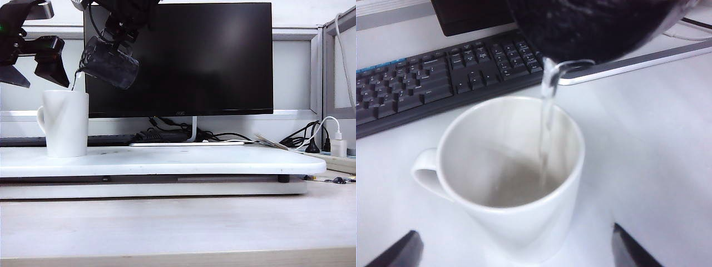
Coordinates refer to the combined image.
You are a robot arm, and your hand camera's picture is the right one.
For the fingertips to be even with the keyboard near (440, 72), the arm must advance 29.3cm.
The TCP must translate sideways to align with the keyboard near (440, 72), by 13.4cm to the left.
